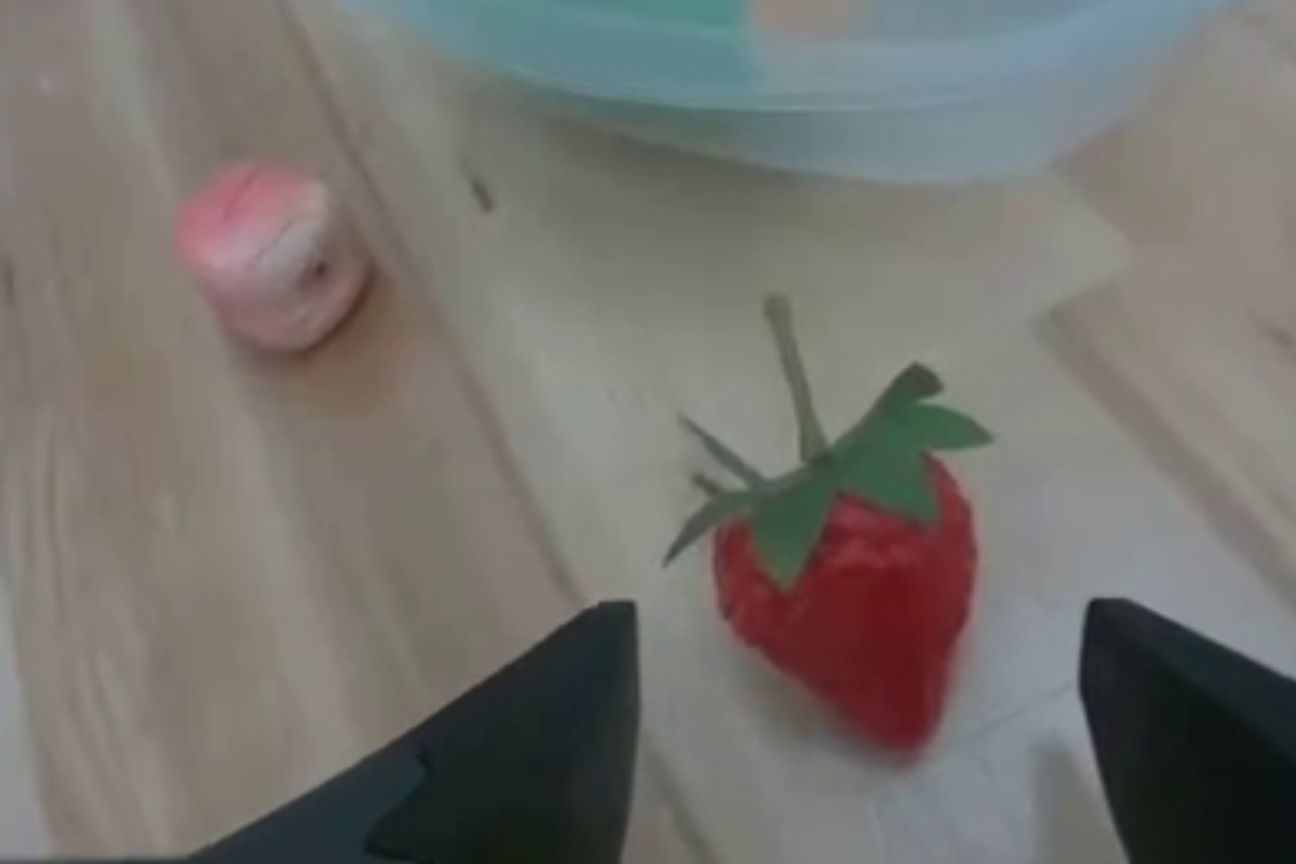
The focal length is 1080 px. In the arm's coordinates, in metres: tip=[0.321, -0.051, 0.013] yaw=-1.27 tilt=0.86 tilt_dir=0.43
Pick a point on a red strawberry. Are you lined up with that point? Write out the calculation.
Red strawberry: at (842, 563)
Going straight down, the gripper lands at: (872, 679)
Gap right in the image ≈ -0.002 m
Gap up in the image ≈ 0.010 m
Image right, in the arm's axes = (cos(yaw), sin(yaw)) = (cos(-1.27), sin(-1.27)) = (0.296, -0.955)
Image up, in the arm's axes = (-sin(yaw), cos(yaw)) = (0.955, 0.296)
Move = gap right * image right + gap up * image up = -0.002 * (0.296, -0.955) + 0.010 * (0.955, 0.296) = (0.009, 0.005) m
Target = tip + move = (0.321, -0.051) + (0.009, 0.005) = (0.330, -0.046) m
Length of the move = sqrt(0.009^2 + 0.005^2) = 0.010 m
Lined up (within 0.02 m)? 0.010 < 0.02, so yes
